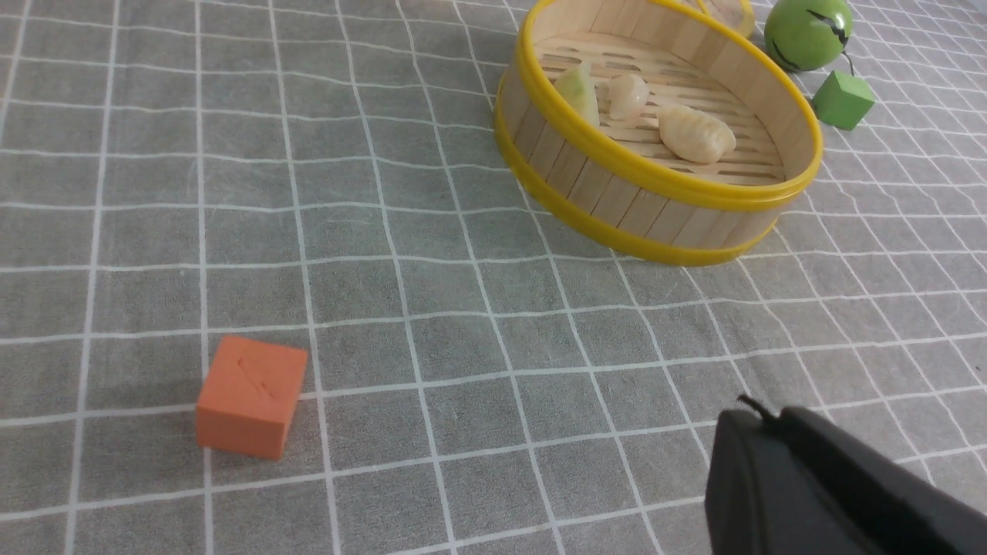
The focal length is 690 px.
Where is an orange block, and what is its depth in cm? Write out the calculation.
Pixel: (251, 388)
Opposite edges: (237, 452), (260, 342)
Apparent size = √((260 - 237)² + (452 - 342)²) = 112 px
Actual size ≈ 4.7 cm
Distance from the camera = focal length · actual size / apparent size = 690 · 4.7 / 112 = 29.0 cm
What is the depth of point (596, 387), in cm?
38.3
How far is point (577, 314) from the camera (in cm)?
41.3
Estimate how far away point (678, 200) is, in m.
0.418
